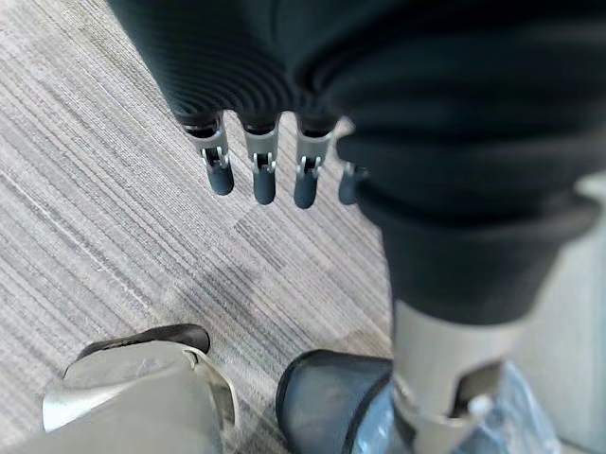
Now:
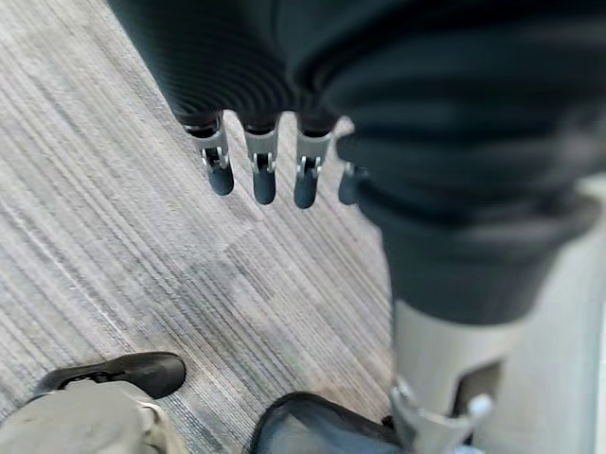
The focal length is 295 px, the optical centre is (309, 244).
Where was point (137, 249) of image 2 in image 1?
[153, 230]
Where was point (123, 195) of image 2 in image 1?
[135, 182]
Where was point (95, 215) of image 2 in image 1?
[112, 202]
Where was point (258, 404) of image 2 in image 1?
[279, 366]
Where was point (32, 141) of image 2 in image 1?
[48, 140]
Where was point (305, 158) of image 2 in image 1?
on the gripper
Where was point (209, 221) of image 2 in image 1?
[216, 199]
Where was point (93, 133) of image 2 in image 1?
[101, 127]
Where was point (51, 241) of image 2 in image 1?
[76, 229]
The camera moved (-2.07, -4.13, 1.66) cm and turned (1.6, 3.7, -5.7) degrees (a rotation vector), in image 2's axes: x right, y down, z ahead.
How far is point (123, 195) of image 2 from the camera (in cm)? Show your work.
Match in image 1: (135, 182)
Lens distortion: small
With the camera's turn undone = (135, 182) rotated by (-1.6, -3.7, 5.7) degrees = (117, 170)
Shift in y = 170 - 195 = -25 px
Pixels from centre = 170 - 244 = -74 px
Depth = (focal length * move down - pixels from centre * move ahead) / shift = (295 * (-4.13) - (-74) * 1.66) / (-25) = (-1218.35 - (-122.84)) / (-25) = -1095.51 / (-25) = 43.8 cm
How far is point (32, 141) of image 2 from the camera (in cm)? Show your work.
Match in image 1: (48, 140)
Lens distortion: small
With the camera's turn undone = (48, 140) rotated by (-1.6, -3.7, 5.7) degrees = (27, 116)
Shift in y = 116 - 141 = -25 px
Pixels from centre = 116 - 244 = -128 px
Depth = (focal length * move down - pixels from centre * move ahead) / shift = (295 * (-4.13) - (-128) * 1.66) / (-25) = (-1218.35 - (-212.48)) / (-25) = -1005.87 / (-25) = 40.2 cm
